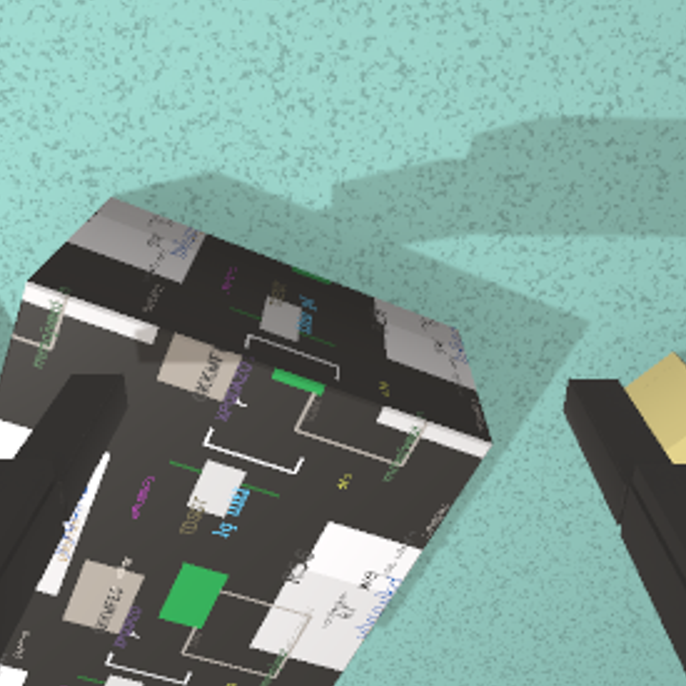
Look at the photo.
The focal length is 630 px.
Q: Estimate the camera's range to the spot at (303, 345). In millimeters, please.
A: Around 186 millimeters.
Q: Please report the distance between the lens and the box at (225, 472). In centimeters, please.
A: I'd say 19.2 centimeters.
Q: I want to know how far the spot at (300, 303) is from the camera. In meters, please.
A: Estimated at 0.205 meters.
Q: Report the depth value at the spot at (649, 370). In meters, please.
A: Maybe 0.247 meters.
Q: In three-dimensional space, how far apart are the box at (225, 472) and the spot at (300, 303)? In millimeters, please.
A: They're about 54 millimeters apart.
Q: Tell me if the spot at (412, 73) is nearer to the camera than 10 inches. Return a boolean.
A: true
